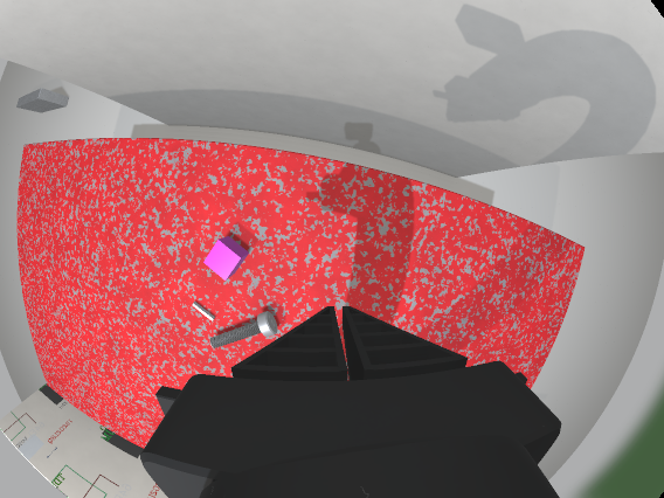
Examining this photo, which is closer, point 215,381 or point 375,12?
point 215,381

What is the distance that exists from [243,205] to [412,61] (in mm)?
381

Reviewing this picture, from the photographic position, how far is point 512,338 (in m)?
0.419

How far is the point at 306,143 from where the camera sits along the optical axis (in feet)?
3.659

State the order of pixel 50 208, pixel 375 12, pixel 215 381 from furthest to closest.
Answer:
pixel 50 208 > pixel 375 12 > pixel 215 381

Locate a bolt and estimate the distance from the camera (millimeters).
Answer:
[262,325], 357 millimeters

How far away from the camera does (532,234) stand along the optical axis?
38.6 centimetres

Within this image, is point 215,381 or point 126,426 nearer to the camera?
point 215,381

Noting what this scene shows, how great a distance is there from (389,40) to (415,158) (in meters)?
0.766

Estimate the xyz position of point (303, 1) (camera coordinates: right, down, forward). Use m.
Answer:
(-0.034, -0.352, 0.249)

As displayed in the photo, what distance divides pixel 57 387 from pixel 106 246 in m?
0.694

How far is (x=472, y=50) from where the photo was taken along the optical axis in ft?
0.900

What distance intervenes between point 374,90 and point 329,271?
0.433m

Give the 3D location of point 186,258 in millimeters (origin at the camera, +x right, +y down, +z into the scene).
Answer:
(-235, 15, 375)

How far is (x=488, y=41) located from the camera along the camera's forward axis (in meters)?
0.239

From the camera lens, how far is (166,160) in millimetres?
347

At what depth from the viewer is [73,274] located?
1.215ft

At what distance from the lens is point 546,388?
144.0 cm

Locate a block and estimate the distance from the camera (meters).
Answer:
(226,257), 0.335 meters
